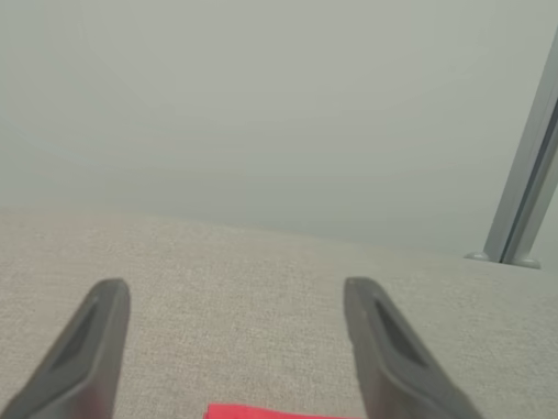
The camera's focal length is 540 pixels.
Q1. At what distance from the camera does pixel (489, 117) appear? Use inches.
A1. Looks like 28.0 inches.

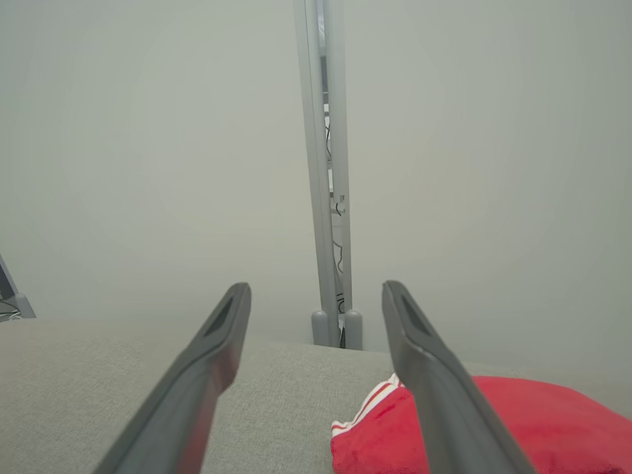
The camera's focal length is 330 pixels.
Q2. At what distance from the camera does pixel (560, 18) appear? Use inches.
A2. Looks like 17.0 inches.

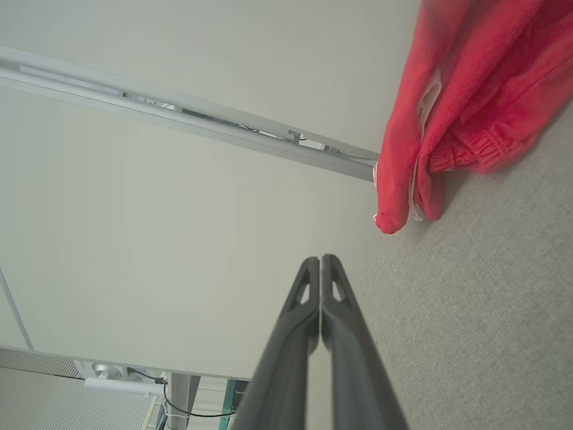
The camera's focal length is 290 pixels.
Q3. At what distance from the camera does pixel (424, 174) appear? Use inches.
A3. Looks like 8.2 inches.

